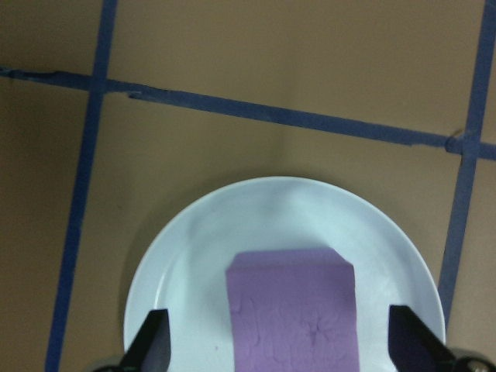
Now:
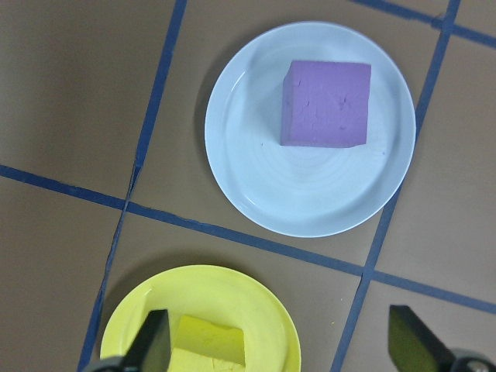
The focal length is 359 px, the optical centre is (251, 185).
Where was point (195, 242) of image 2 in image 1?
out of view
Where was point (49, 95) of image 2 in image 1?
out of view
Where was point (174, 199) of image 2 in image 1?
out of view
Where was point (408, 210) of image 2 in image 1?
out of view
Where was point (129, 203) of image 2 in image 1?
out of view
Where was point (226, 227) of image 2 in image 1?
out of view
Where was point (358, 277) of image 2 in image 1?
out of view
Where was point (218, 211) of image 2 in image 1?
out of view
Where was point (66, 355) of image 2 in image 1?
out of view
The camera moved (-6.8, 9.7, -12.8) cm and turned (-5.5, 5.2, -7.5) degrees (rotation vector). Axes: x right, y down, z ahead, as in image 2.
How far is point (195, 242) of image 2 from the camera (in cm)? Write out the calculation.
Match in image 1: out of view, so can't triangulate
Depth by eye: about 36.2 cm
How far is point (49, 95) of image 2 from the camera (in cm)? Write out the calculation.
Match in image 1: out of view, so can't triangulate
Depth by eye: about 34.4 cm
